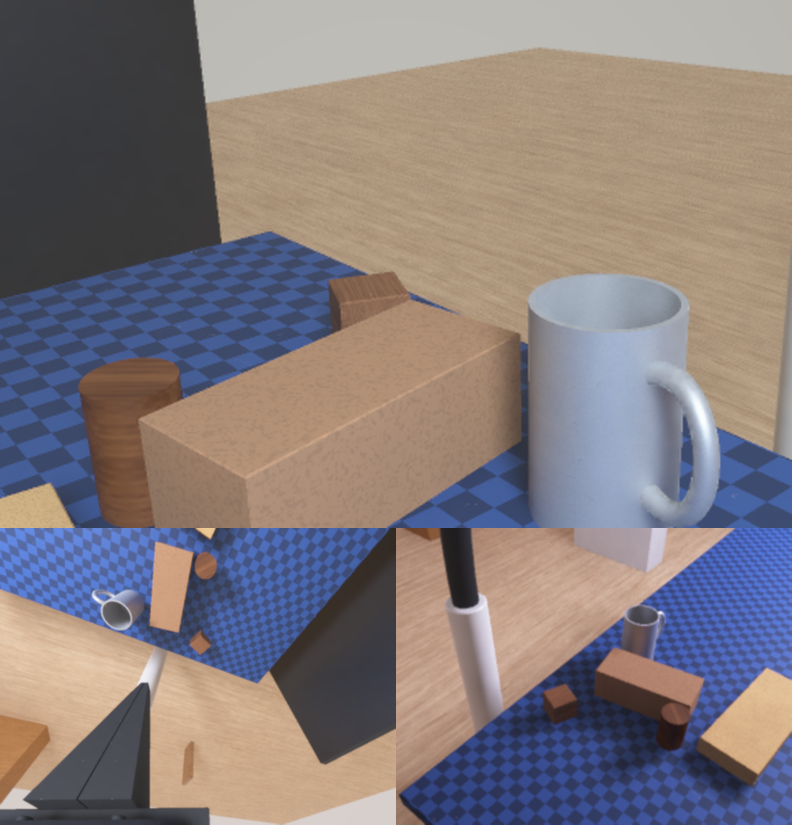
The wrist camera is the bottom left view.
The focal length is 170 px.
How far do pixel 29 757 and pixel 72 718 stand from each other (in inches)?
22.54

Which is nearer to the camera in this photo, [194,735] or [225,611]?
[225,611]

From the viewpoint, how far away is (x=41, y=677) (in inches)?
57.93

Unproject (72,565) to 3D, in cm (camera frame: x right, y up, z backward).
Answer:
(-29.8, 26.3, -39.5)

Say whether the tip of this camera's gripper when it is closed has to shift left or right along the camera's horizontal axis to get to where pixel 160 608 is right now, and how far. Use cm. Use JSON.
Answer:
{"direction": "left", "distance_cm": 4.3}

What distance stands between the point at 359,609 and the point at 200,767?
258.7 cm

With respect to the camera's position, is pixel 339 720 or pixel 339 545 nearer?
pixel 339 545

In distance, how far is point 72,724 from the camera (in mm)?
1879

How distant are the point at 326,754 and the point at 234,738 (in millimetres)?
1685

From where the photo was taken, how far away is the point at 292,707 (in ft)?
1.939

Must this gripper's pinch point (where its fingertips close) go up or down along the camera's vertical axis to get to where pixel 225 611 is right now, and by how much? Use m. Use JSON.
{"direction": "up", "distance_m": 0.187}

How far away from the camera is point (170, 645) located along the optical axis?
52.1 cm

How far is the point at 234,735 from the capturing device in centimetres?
198.7

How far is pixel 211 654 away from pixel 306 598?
0.961 ft

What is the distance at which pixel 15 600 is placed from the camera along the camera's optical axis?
3.540ft

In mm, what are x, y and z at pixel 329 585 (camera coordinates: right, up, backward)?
(327, 227, -416)

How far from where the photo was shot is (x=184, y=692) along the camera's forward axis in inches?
61.54

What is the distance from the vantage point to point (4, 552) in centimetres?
38.1

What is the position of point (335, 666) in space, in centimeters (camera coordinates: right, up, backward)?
(40.5, 2.9, -49.2)

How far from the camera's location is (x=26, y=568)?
0.400m

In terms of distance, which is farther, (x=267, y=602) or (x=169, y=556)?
(x=267, y=602)

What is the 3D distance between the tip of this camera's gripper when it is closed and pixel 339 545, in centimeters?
51.4

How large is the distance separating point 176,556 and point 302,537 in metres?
0.277

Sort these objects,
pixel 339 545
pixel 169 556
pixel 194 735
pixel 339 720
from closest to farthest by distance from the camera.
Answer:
pixel 169 556 → pixel 339 545 → pixel 339 720 → pixel 194 735

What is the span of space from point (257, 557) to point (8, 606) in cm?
157.8

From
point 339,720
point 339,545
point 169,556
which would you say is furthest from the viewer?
point 339,720

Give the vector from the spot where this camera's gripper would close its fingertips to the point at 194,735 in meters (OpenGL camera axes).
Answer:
(0.004, -0.699, -1.848)
